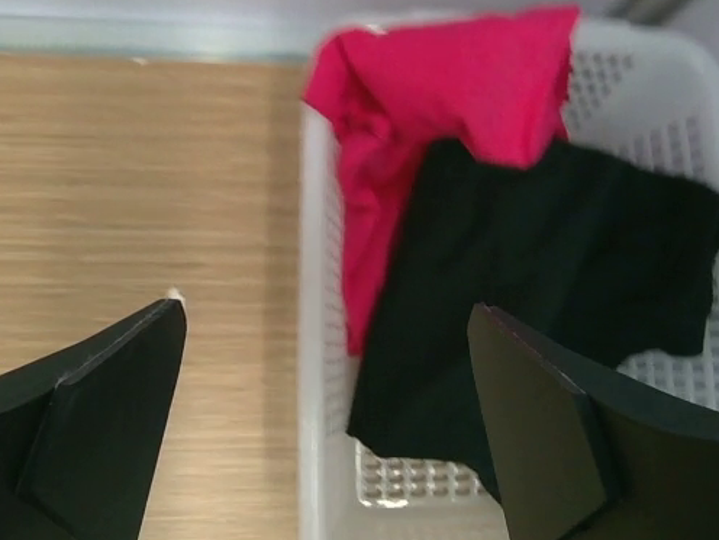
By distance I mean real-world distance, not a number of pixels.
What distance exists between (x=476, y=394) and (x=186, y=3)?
348mm

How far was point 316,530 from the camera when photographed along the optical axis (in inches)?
11.49

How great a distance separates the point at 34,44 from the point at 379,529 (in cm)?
42.8

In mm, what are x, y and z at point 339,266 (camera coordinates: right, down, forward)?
(-12, -2, 352)

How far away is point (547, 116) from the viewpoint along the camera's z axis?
0.34m

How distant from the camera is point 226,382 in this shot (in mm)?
397

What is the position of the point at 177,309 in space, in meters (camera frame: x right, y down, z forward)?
(-0.047, 0.010, 0.146)

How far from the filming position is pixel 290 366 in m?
0.41

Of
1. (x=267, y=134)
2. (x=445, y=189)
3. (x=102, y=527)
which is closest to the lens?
(x=102, y=527)

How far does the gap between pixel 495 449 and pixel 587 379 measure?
0.04m

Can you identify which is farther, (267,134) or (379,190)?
(267,134)

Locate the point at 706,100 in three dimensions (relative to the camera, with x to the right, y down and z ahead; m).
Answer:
(0.217, -0.106, 0.359)

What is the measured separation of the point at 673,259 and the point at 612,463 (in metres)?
0.34

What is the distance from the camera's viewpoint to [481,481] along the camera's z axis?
0.38 m

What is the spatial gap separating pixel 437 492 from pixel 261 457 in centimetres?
12.3

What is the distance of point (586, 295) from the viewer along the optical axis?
0.40 m

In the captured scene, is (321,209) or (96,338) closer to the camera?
(96,338)

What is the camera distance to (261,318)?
15.97 inches

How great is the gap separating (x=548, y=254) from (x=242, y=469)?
0.25 m

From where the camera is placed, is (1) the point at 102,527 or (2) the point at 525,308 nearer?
(1) the point at 102,527

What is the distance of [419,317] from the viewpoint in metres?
0.37

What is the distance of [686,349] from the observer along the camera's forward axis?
362 mm

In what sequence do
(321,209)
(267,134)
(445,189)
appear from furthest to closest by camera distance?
(267,134) > (445,189) > (321,209)
